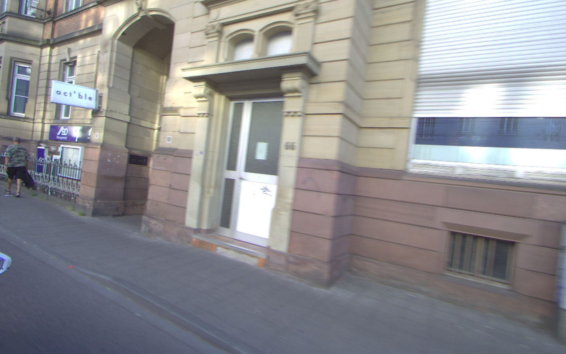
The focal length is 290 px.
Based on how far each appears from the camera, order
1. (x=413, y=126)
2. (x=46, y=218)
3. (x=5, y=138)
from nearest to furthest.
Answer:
(x=413, y=126) < (x=46, y=218) < (x=5, y=138)

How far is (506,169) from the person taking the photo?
4184 mm

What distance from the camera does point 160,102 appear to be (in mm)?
8944

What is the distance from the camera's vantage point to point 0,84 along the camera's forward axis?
11.4 m

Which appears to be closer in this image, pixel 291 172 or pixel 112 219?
pixel 291 172

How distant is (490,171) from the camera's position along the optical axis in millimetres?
4281

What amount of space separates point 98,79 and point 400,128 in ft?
25.6

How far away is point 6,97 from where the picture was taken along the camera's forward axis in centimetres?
1149

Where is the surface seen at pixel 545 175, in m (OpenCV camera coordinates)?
(3.56, -0.12, 3.95)

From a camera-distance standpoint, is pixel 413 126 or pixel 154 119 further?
pixel 154 119

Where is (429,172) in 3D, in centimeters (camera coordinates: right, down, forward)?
(234, -20, 468)

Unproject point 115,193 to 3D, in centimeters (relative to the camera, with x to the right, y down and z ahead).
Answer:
(-461, 21, 795)

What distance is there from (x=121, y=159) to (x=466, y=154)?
810 cm

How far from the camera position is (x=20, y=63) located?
11707 mm

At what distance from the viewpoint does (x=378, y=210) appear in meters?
4.74

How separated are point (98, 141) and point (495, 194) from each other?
8.74 metres

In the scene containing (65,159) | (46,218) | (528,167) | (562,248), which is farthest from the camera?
(65,159)

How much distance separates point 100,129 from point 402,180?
298 inches

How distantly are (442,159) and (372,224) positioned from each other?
147cm

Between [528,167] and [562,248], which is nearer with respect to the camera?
[562,248]

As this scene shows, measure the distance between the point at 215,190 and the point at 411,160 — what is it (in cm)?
358

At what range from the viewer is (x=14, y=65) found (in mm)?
11698

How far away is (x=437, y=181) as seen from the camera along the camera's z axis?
4.35 m
